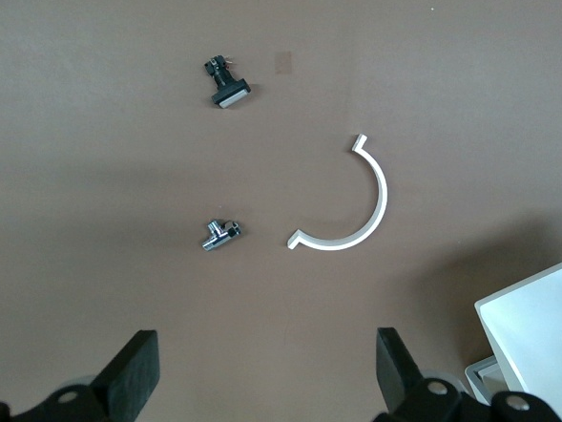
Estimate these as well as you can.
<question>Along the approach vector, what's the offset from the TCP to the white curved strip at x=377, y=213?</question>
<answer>about 38.0 cm</answer>
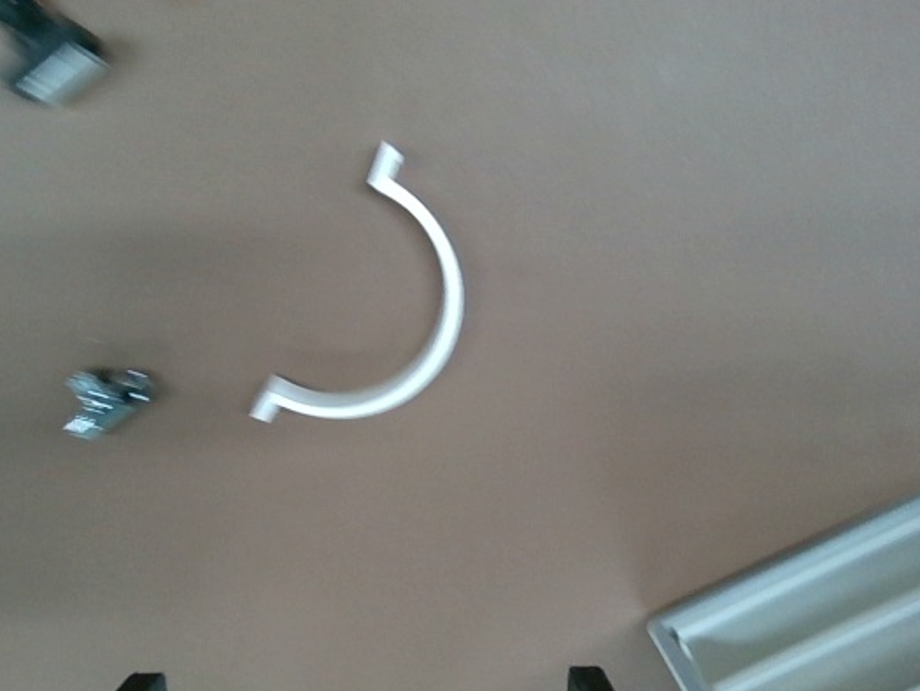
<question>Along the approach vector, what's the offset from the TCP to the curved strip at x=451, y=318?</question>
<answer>about 28.9 cm</answer>
